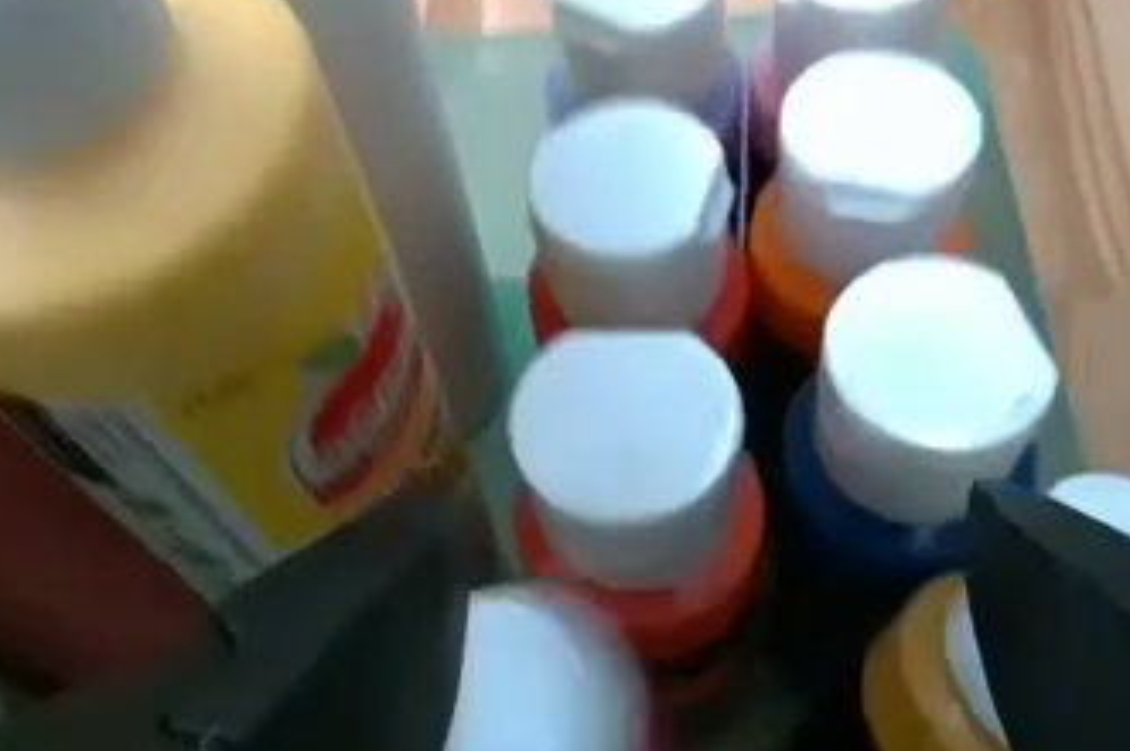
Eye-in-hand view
[request] Planning a pinch grasp on the white cap at pixel (940, 373): how wide is it (centimetres)?
[reply] To fit around the white cap at pixel (940, 373), the fingers should spread 2.6 cm.
[request] Say the depth of the white cap at pixel (940, 373). In centimetres, please.
[reply] The range from the camera to the white cap at pixel (940, 373) is 12.7 cm.
